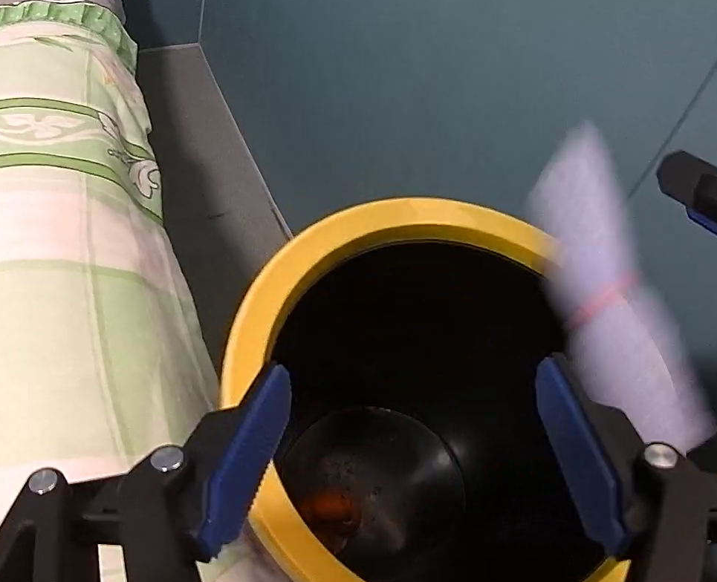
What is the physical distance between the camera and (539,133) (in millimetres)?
367

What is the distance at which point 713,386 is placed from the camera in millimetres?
277

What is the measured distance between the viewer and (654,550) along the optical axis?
4.9cm

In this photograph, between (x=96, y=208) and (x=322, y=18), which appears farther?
(x=322, y=18)

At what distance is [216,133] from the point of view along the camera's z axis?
114.2 centimetres

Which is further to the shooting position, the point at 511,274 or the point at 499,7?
the point at 499,7

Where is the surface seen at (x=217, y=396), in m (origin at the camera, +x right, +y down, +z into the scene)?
(-0.092, 0.069, 0.280)

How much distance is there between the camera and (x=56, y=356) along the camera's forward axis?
0.657 ft

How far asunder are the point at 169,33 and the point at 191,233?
90.4 cm

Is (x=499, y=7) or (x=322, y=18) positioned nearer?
(x=499, y=7)

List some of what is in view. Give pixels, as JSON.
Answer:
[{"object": "pink band", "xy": [614, 297]}]

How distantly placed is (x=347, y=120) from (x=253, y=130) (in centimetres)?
47.9

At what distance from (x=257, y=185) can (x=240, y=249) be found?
7.74 inches

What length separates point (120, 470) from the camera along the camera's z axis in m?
0.18

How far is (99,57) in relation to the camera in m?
0.40

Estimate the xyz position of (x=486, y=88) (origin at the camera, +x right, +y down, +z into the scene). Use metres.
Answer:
(0.123, -0.199, 0.406)

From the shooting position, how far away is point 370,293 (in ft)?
1.03

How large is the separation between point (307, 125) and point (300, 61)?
121mm
